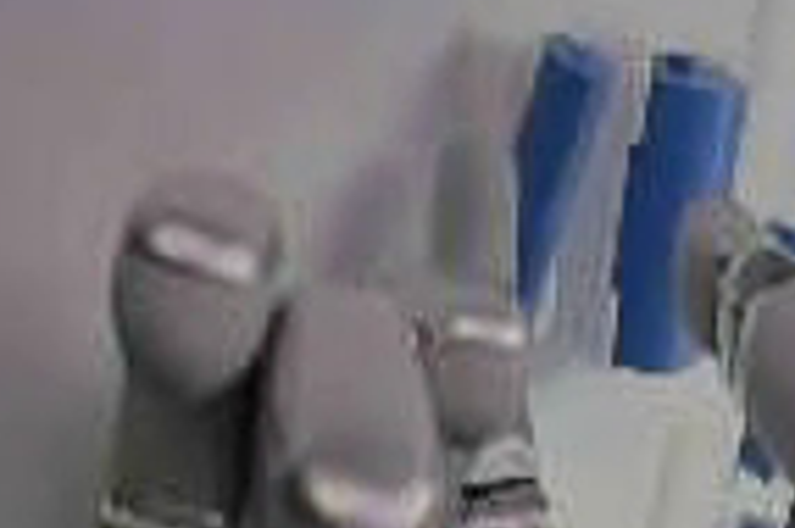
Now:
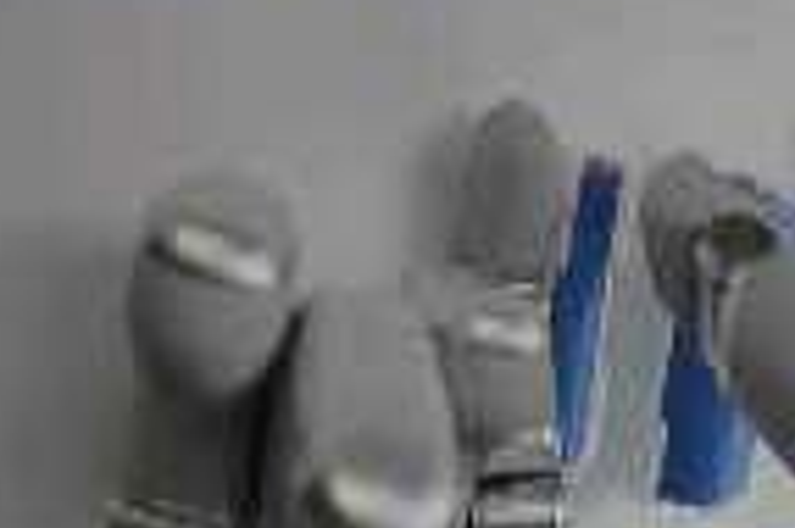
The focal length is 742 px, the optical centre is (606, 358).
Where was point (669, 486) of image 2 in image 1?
[627, 355]
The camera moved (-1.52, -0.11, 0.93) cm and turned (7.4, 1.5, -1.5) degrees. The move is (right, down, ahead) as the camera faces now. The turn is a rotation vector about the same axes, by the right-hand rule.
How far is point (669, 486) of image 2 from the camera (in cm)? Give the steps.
Same point in image 1: (627, 355)
Lens distortion: too large to triangulate
Depth ~ 17.3 cm
